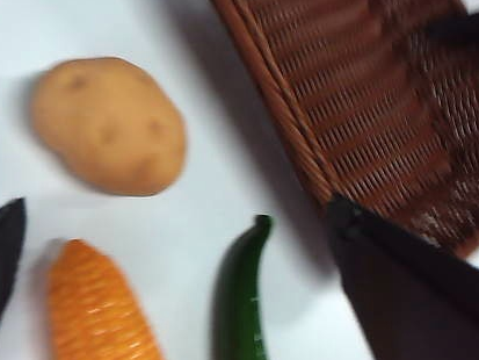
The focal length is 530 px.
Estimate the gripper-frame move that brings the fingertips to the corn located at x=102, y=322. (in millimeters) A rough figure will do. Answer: Left 33 mm / down 95 mm / forward 66 mm.
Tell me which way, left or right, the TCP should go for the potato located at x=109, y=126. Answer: Left.
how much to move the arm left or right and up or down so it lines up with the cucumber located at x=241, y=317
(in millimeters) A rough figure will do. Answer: Right 34 mm / down 133 mm.
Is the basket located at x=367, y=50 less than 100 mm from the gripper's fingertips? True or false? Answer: False.
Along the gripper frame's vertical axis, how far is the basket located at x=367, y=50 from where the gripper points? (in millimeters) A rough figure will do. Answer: Down 33 mm.
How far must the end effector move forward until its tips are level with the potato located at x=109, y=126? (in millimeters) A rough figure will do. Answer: 130 mm.
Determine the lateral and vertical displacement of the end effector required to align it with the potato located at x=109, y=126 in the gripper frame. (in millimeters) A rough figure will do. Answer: Left 34 mm / down 30 mm.
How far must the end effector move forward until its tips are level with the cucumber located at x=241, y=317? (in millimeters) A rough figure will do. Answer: 112 mm.
